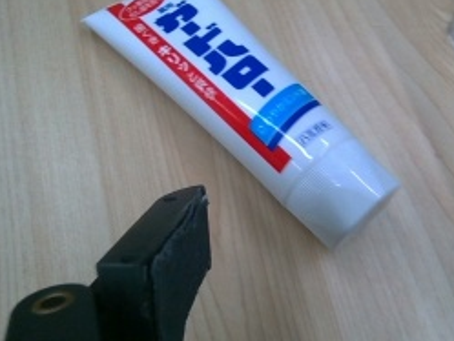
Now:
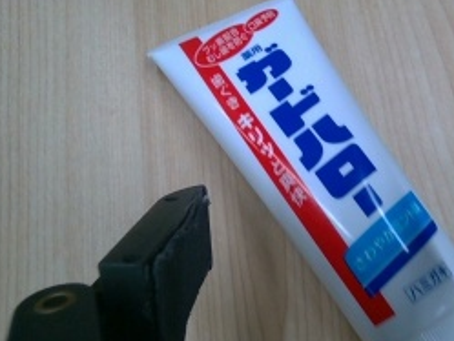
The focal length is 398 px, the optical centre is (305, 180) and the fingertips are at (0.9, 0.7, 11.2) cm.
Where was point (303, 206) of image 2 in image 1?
[214, 99]
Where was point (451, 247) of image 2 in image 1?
[335, 117]
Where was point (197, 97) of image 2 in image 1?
[124, 41]
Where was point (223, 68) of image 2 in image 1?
[143, 19]
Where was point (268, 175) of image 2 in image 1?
[186, 83]
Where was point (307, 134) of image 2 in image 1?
[213, 53]
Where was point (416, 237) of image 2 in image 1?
[302, 107]
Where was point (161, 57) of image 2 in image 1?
[92, 19]
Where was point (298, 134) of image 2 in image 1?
[206, 53]
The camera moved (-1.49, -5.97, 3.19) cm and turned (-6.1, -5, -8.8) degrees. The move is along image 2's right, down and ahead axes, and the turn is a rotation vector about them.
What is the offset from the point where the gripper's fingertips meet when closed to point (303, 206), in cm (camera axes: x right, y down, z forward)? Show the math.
Match in image 1: (214, 99)
Lens distortion: small
With the camera's turn undone = (214, 99) rotated by (6.1, 5, 8.8) degrees = (265, 45)
Disparity in y = 45 - 206 = -161 px
Pixels from centre = 45 - 180 = -135 px
Depth = (focal length * move down - pixels from centre * move ahead) / disparity = (398 * (-5.97) - (-135) * 3.19) / (-161) = (-2376.06 - (-430.65)) / (-161) = -1945.41 / (-161) = 12.1 cm
Right of the camera = (x - centre x) * depth / focal length = (303 - 305) * 12.1 / 398 = -0.1 cm
Down from the camera = (y - centre y) * depth / focal length = (206 - 180) * 12.1 / 398 = 0.8 cm
From the fingertips = (right, down, depth) - fingertips = (-0.1, 0.8, 12.1) - (0.9, 0.7, 11.2) = (-1.0, 0.1, 0.9) cm
If I closed now, would that point be between the fingertips? maybe
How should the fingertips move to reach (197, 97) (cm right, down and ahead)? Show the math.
Match in image 1: (124, 41)
Lens distortion: small
With the camera's turn undone = (124, 41) rotated by (6.1, 5, 8.8) degrees = (184, -27)
Disparity in y = -27 - 97 = -124 px
Pixels from centre = -27 - 180 = -207 px
Depth = (focal length * move down - pixels from centre * move ahead) / disparity = (398 * (-5.97) - (-207) * 3.19) / (-124) = (-2376.06 - (-660.33)) / (-124) = -1715.73 / (-124) = 13.8 cm
Right of the camera = (x - centre x) * depth / focal length = (197 - 305) * 13.8 / 398 = -3.7 cm
Down from the camera = (y - centre y) * depth / focal length = (97 - 180) * 13.8 / 398 = -2.9 cm
From the fingertips = (right, down, depth) - fingertips = (-3.7, -2.9, 13.8) - (0.9, 0.7, 11.2) = (-4.6, -3.6, 2.6) cm
If I closed now, would that point be between the fingertips? no
